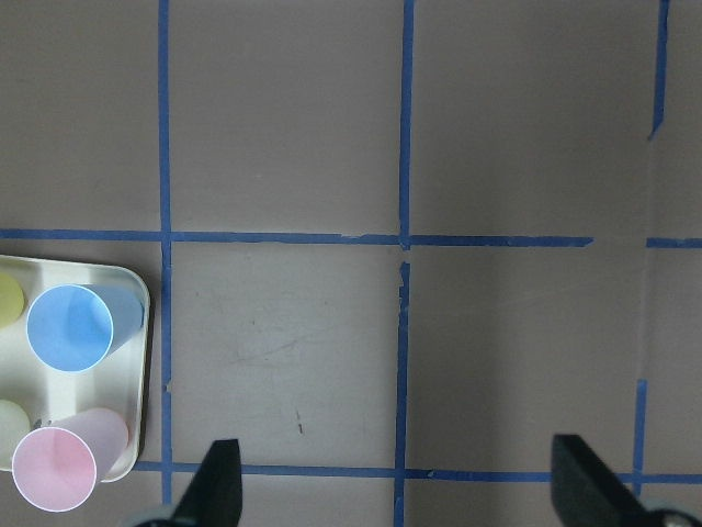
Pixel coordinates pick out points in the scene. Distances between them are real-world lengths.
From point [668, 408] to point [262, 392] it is 41.2 centimetres.
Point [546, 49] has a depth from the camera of 49.2 centimetres.
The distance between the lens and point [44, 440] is 46.2 centimetres.
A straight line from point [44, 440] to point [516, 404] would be 45.1 centimetres long.
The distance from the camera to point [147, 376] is 52.3 centimetres.
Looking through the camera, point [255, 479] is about 52.8 centimetres away.
